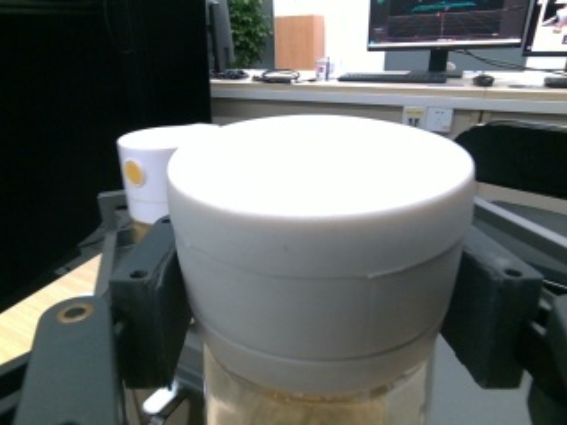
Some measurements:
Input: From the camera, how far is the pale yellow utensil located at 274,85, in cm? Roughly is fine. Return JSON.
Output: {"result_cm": null}
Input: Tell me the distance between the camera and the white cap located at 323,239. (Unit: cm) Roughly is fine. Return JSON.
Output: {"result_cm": 6}
